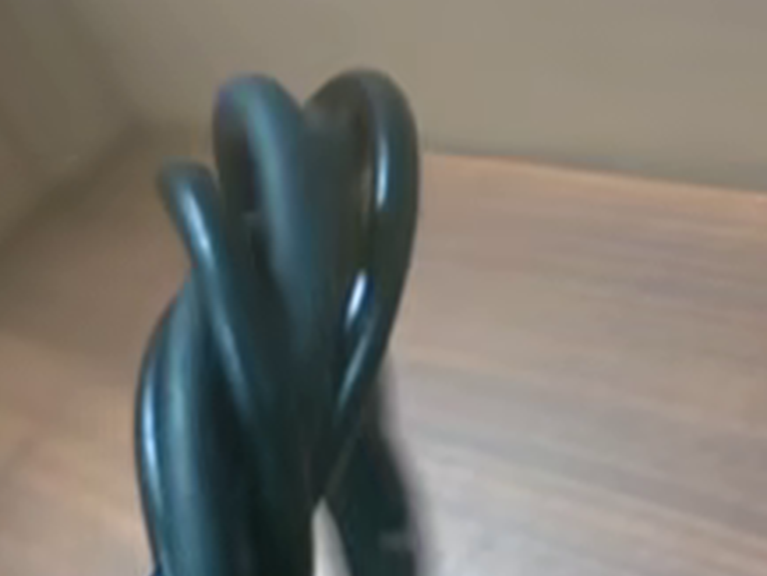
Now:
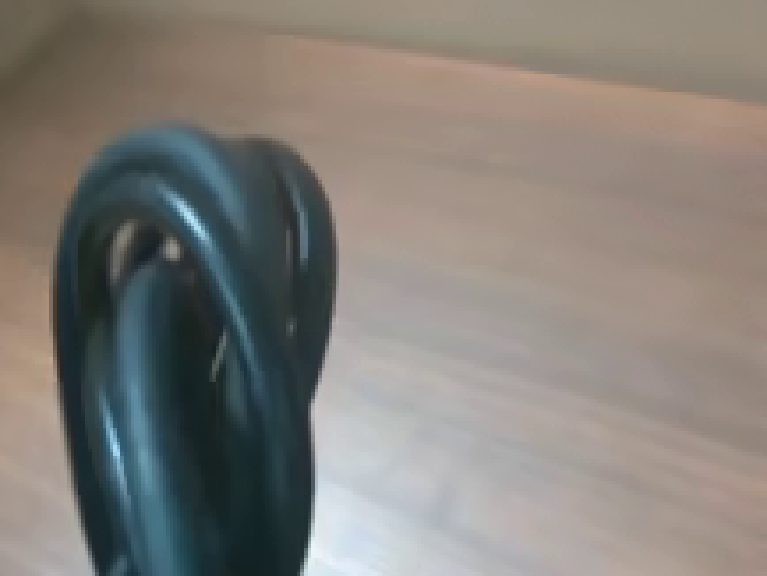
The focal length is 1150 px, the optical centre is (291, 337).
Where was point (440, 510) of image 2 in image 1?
out of view
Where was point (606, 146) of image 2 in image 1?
[655, 244]
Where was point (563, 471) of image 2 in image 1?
out of view
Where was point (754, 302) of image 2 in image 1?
out of view
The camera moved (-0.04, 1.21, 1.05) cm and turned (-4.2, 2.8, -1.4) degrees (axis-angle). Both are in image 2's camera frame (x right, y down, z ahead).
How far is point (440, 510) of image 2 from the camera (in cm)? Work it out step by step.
Same point in image 1: out of view, so can't triangulate
Depth ≈ 56.5 cm
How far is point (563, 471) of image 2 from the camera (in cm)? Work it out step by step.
Same point in image 1: out of view, so can't triangulate
Depth ≈ 55.5 cm
